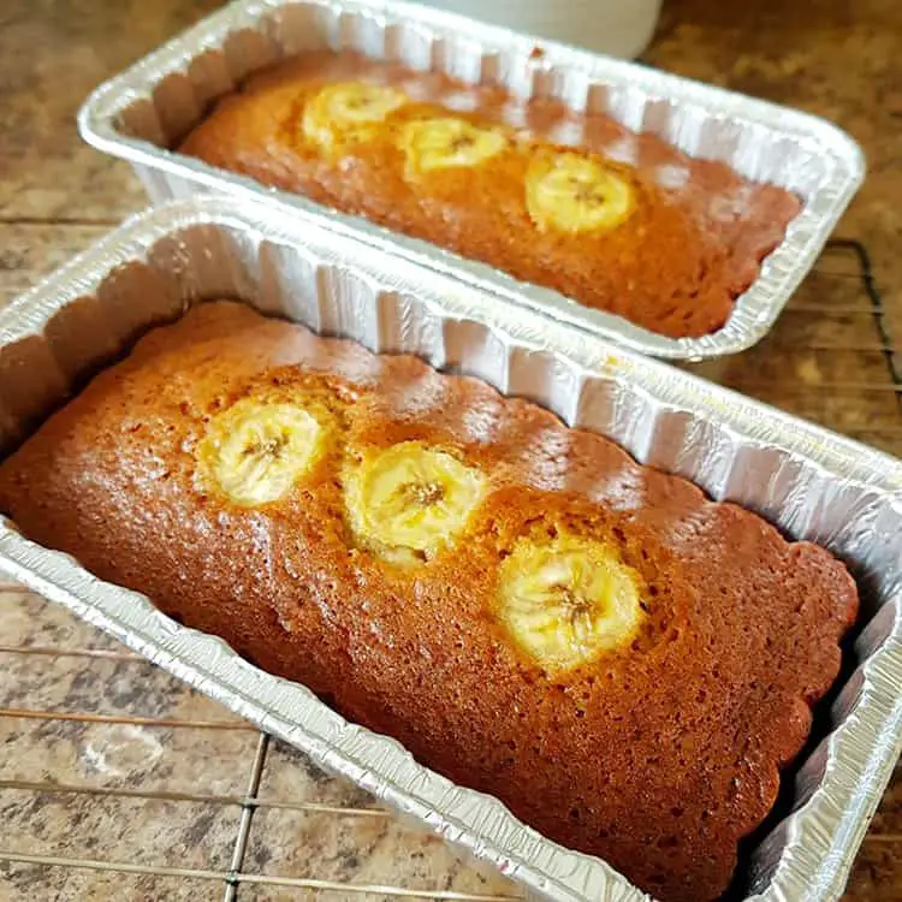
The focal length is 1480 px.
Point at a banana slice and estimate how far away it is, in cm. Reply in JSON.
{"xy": [568, 600], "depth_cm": 33.6}
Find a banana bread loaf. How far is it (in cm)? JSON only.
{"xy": [506, 187], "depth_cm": 42.5}
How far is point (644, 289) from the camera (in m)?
0.406
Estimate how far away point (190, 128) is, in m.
0.466
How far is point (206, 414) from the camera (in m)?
0.373
